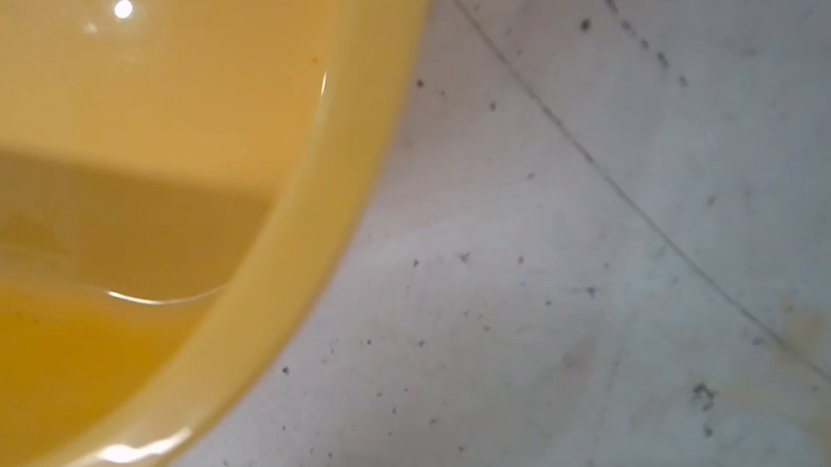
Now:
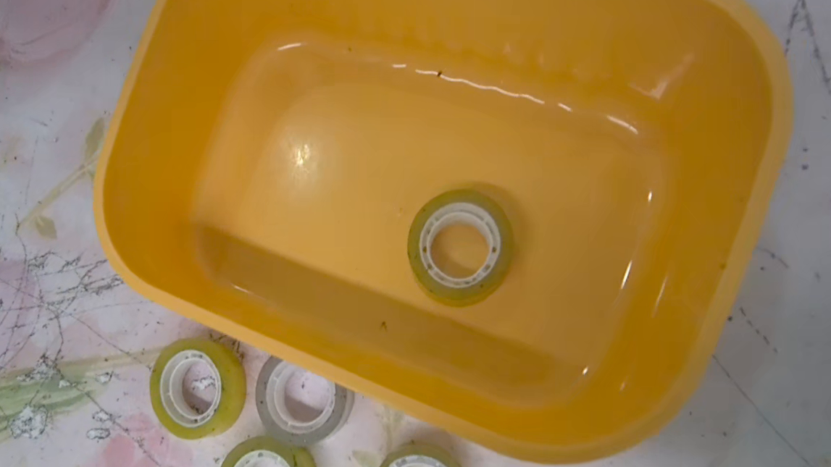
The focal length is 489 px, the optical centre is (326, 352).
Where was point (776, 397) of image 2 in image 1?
[688, 188]
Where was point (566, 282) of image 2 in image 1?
[235, 9]
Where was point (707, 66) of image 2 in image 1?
out of view
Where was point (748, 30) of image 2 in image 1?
out of view
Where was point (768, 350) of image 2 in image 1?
[667, 83]
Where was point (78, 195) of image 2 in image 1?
out of view
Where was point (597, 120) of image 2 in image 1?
out of view
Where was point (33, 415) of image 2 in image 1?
out of view
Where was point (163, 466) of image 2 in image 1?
out of view
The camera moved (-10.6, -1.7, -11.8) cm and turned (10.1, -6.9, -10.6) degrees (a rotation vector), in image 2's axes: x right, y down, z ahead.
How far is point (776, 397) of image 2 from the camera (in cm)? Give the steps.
Match in image 1: (688, 188)
Lens distortion: small, but non-square pixels can throw off triangulation
Estimated depth ≈ 20.5 cm
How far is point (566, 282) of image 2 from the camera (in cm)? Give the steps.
Match in image 1: (235, 9)
Lens distortion: small, but non-square pixels can throw off triangulation
Estimated depth ≈ 22.6 cm
